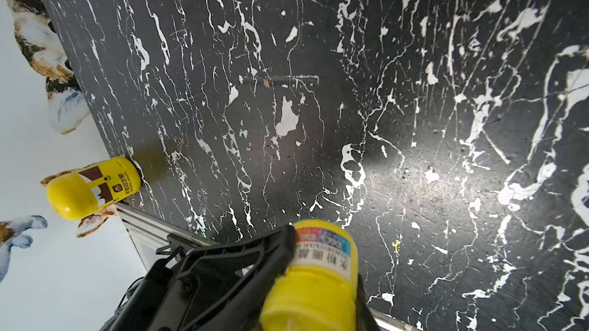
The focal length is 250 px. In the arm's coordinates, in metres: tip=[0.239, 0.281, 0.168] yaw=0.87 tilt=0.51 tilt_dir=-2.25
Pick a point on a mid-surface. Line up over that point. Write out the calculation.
Mid-surface: at (434, 99)
Spot straight below the gripper: (313, 316)
Gap right in the picture: about 0.016 m
Gap up in the picture: about 0.051 m
Picture right, in the arm's axes = (cos(yaw), sin(yaw)) = (cos(0.87), sin(0.87)) = (0.645, 0.764)
Picture up, in the arm's axes = (-sin(yaw), cos(yaw)) = (-0.764, 0.645)
Move = gap right * picture right + gap up * picture up = 0.016 * (0.645, 0.764) + 0.051 * (-0.764, 0.645) = (-0.029, 0.045) m
Goal = tip + move = (0.239, 0.281) + (-0.029, 0.045) = (0.210, 0.326) m
Length of the move = sqrt((-0.029)^2 + 0.045^2) = 0.054 m
Lined up before the move (within 0.02 m)? 0.054 >= 0.02, so no
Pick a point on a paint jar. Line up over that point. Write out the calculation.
Paint jar: at (308, 319)
Spot straight below the gripper: (313, 316)
Gap right in the picture: about 0.006 m (as if seen from straight overhead; perspective puts the point's pixel left of the landing spot)
Gap up in the picture: about 0.018 m
Picture right, in the arm's axes = (cos(yaw), sin(yaw)) = (cos(0.87), sin(0.87)) = (0.645, 0.764)
Picture up, in the arm's axes = (-sin(yaw), cos(yaw)) = (-0.764, 0.645)
Move = gap right * picture right + gap up * picture up = 0.006 * (0.645, 0.764) + 0.018 * (-0.764, 0.645) = (-0.010, 0.016) m
Goal = tip + move = (0.239, 0.281) + (-0.010, 0.016) = (0.229, 0.297) m
Length of the move = sqrt((-0.010)^2 + 0.016^2) = 0.019 m
Lined up before the move (within 0.02 m)? 0.019 < 0.02, so yes
